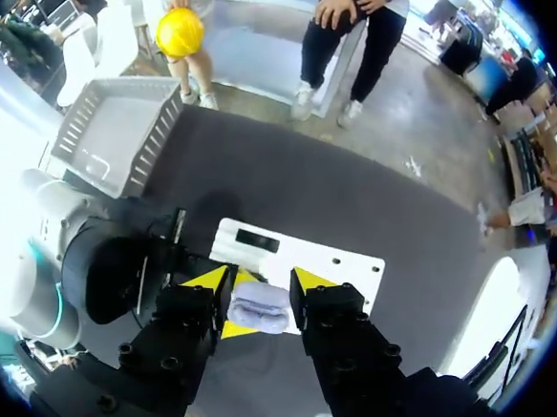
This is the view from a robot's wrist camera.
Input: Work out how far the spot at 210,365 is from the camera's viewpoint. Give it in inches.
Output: 10.7 in
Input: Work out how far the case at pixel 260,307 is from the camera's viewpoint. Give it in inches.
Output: 5.2 in
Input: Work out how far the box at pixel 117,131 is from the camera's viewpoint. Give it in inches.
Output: 13.1 in
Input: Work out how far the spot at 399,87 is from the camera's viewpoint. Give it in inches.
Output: 48.4 in
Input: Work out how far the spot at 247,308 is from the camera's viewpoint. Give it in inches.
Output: 5.3 in
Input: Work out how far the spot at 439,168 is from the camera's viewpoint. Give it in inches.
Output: 45.2 in
